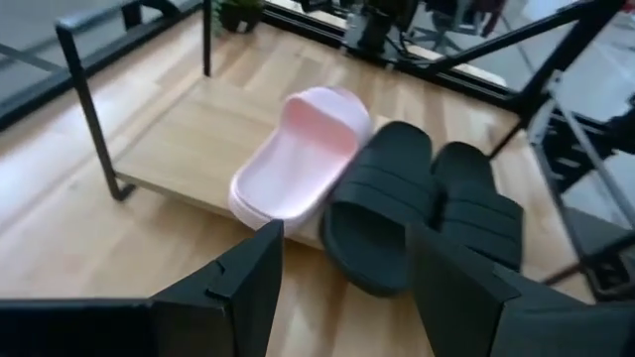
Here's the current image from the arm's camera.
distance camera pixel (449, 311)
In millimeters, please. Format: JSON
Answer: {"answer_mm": 75}
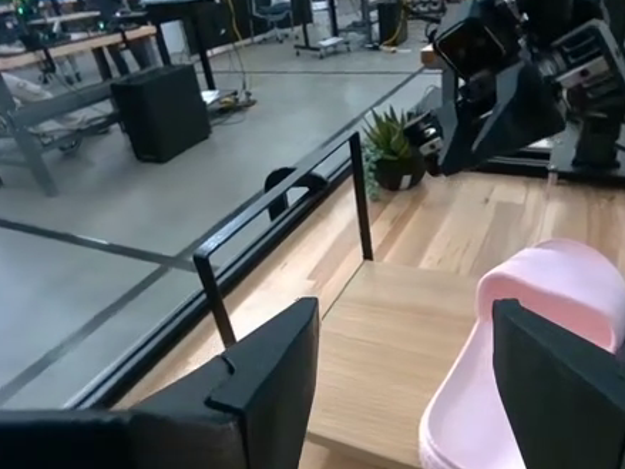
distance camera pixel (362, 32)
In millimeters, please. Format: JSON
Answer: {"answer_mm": 6119}
